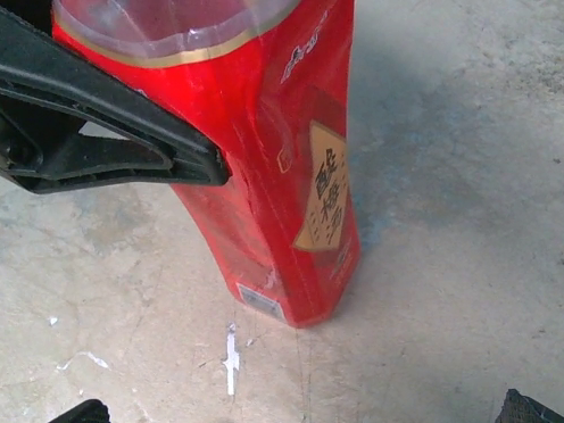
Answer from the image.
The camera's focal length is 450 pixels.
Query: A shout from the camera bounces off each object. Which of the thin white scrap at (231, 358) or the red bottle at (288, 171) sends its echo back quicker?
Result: the red bottle
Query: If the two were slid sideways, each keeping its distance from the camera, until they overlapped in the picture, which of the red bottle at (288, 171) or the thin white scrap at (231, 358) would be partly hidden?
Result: the thin white scrap
